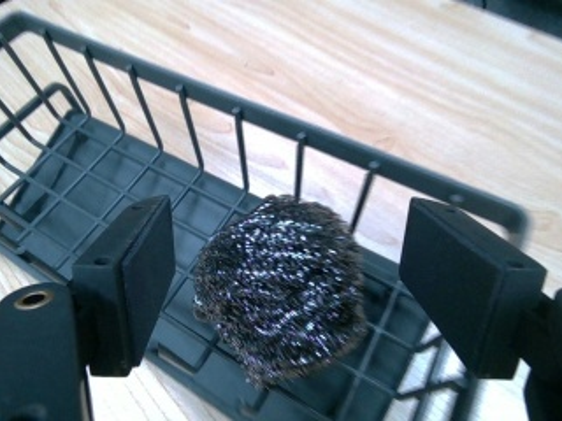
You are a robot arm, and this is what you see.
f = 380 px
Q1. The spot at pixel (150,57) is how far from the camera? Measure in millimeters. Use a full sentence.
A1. In camera coordinates, the spot at pixel (150,57) has a depth of 310 mm.

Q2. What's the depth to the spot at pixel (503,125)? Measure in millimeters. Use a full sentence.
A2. The depth of the spot at pixel (503,125) is 265 mm.

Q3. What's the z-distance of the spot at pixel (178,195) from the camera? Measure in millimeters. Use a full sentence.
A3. From the lens, the spot at pixel (178,195) is about 215 mm away.

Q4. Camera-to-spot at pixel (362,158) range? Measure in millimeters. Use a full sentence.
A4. In this image, the depth of the spot at pixel (362,158) is roughly 130 mm.

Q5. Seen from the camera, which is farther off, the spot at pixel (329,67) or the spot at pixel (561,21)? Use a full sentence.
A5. Comparing the spot at pixel (561,21) and the spot at pixel (329,67), the more distant object is the spot at pixel (561,21).

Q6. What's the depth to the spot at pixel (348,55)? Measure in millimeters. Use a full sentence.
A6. In this image, the depth of the spot at pixel (348,55) is roughly 305 mm.

